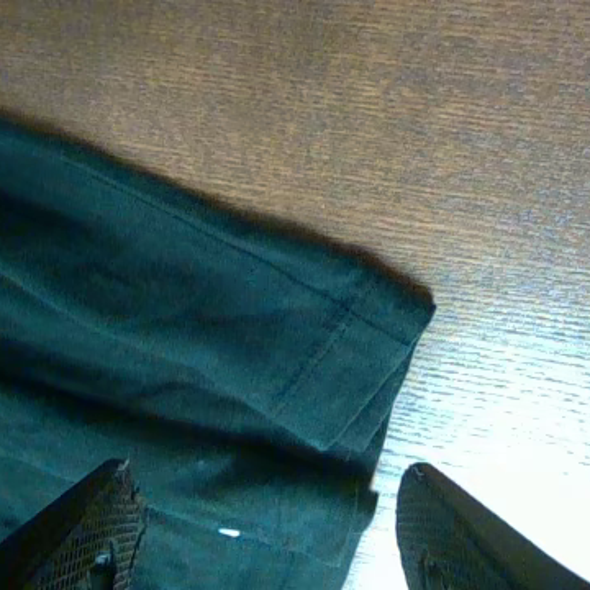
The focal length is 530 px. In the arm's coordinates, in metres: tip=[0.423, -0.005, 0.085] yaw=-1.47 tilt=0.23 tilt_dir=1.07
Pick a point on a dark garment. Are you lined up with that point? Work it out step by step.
Dark garment: at (25, 320)
Going straight down, the gripper lands at: (317, 321)
Error right in the image ≈ -0.113 m
Error up in the image ≈ -0.010 m
Image right, in the arm's axes = (cos(yaw), sin(yaw)) = (cos(-1.47), sin(-1.47)) = (0.101, -0.995)
Image up, in the arm's axes = (-sin(yaw), cos(yaw)) = (0.995, 0.101)
Move = error right × image right + error up × image up = -0.113 × (0.101, -0.995) + (-0.010) × (0.995, 0.101) = (-0.021, 0.111) m
Goal = tip + move = (0.423, -0.005) + (-0.021, 0.111) = (0.402, 0.106) m
Distance to move = √((-0.021)² + 0.111²) = 0.113 m
Lined up (within 0.02 m)? 0.113 ≥ 0.02, so no
